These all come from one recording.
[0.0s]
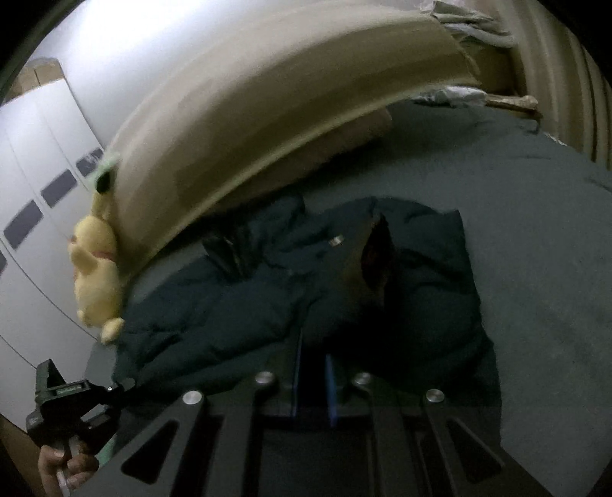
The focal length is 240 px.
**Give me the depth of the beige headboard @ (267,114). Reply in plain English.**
About 35.1 centimeters.

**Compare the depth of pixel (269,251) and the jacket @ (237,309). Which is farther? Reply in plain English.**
Looks like pixel (269,251).

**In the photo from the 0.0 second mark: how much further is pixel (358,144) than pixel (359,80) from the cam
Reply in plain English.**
Roughly 14.6 centimeters farther from the camera.

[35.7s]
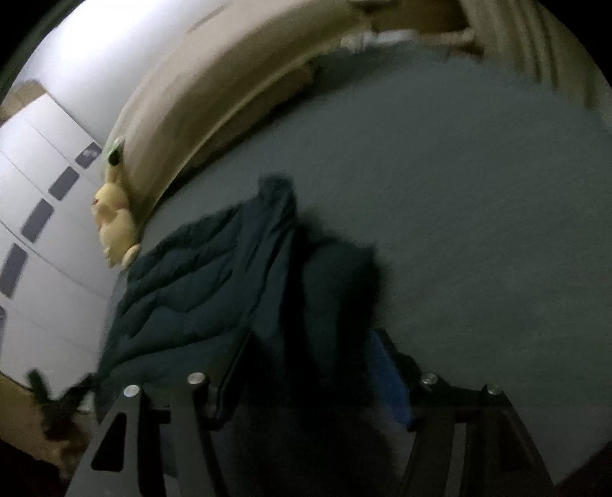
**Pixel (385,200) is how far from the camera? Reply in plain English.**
About 25.8 centimeters from the camera.

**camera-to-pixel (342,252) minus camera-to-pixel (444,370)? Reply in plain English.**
5.7 centimeters behind.

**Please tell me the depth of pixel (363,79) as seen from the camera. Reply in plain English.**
Roughly 54.6 centimeters.

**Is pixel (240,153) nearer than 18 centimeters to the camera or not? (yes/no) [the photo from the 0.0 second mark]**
no

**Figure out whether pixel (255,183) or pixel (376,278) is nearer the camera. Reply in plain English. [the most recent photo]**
Pixel (376,278) is nearer.

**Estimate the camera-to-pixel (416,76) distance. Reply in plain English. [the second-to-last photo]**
That's 28.9 centimeters.

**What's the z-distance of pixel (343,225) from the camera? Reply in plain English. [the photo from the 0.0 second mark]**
25.9 centimeters, roughly.

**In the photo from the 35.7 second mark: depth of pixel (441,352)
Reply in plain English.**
Its depth is about 15.5 centimeters.

